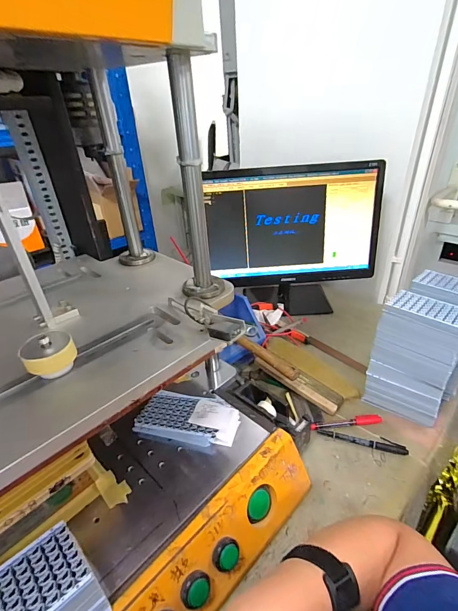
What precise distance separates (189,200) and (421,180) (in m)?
0.672

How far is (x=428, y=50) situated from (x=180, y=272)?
0.674 metres

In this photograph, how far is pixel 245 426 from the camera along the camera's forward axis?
586mm

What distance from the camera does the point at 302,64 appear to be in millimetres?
853

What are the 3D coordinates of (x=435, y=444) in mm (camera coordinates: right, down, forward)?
(338, 228, 513)

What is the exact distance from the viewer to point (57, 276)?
0.566m

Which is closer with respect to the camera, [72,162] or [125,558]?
[125,558]

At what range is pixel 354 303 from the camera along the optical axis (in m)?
0.962

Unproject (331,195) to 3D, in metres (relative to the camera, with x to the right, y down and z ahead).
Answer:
(0.240, -0.254, 0.767)

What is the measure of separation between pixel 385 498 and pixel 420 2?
90.0 cm

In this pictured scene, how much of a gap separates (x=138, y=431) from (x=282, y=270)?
48.5 centimetres

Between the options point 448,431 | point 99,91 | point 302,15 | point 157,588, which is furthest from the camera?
point 302,15

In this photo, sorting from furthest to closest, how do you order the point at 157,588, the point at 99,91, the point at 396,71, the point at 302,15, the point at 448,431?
the point at 302,15 > the point at 396,71 > the point at 448,431 > the point at 99,91 > the point at 157,588

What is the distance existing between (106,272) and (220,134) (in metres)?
2.088

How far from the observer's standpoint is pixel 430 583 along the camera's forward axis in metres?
0.260

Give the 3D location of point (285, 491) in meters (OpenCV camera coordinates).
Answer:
(0.076, 0.249, 0.426)

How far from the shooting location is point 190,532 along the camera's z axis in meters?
0.349

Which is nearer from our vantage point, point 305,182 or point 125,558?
point 125,558

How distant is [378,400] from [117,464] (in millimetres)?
432

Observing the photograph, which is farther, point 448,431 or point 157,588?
point 448,431

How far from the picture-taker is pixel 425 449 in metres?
0.506

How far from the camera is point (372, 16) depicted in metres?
0.719

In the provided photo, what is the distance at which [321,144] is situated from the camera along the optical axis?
0.900m
